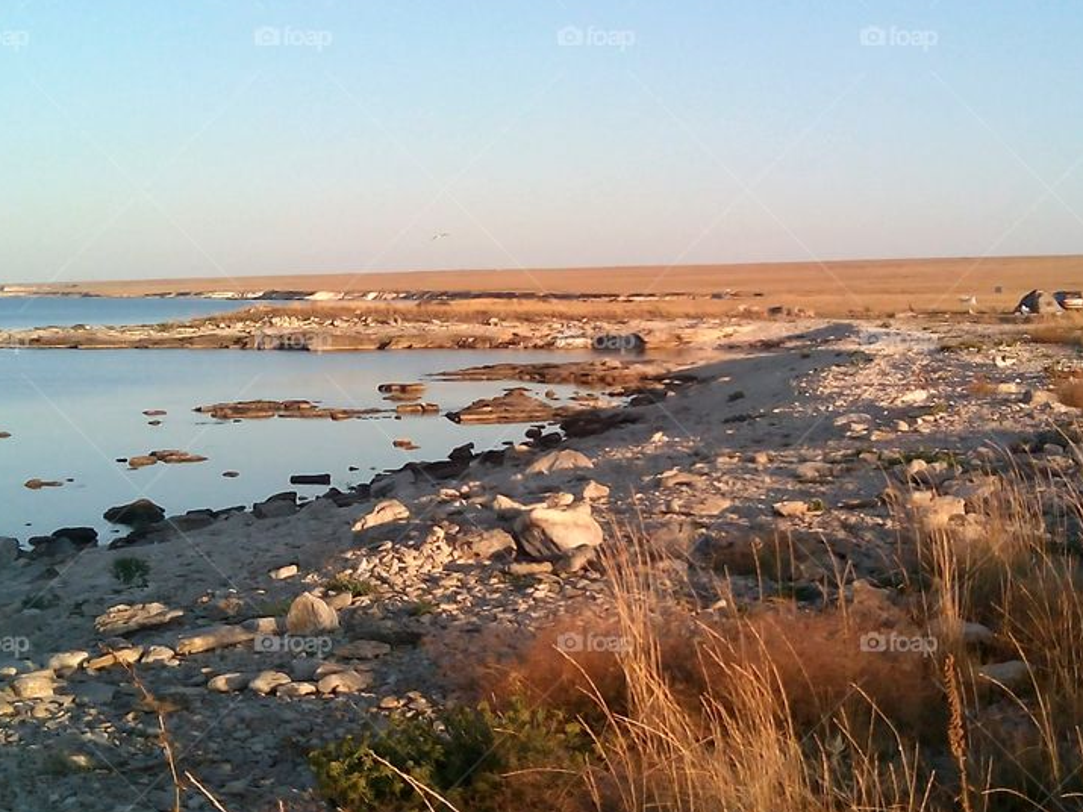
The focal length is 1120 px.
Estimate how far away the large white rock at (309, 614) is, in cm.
764.1
